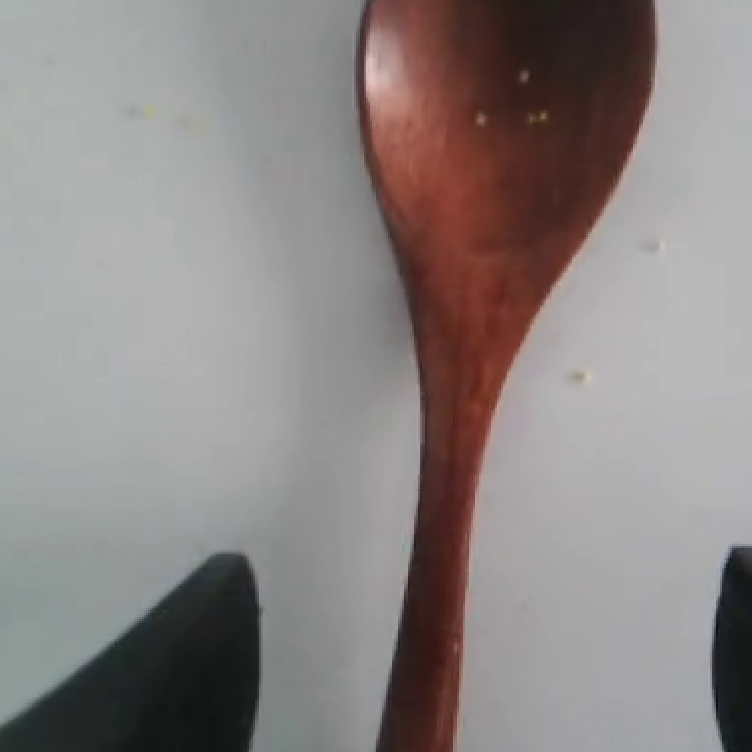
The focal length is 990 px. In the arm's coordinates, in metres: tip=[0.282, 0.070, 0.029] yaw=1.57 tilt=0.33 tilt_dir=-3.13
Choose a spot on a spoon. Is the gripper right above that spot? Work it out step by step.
Spoon: at (508, 35)
Where the gripper would land: (486, 557)
Gap right in the image ≈ 0.001 m
Gap up in the image ≈ 0.080 m
Image right, in the arm's axes = (cos(yaw), sin(yaw)) = (cos(1.57), sin(1.57)) = (0.001, 1.000)
Image up, in the arm's axes = (-sin(yaw), cos(yaw)) = (-1.000, 0.001)
Move = gap right × image right + gap up × image up = 0.001 × (0.001, 1.000) + 0.080 × (-1.000, 0.001) = (-0.080, 0.001) m
Target = tip + move = (0.282, 0.070) + (-0.080, 0.001) = (0.202, 0.071) m
Distance to move = √((-0.080)² + 0.001²) = 0.080 m
Lined up (within 0.02 m)? 0.080 ≥ 0.02, so no
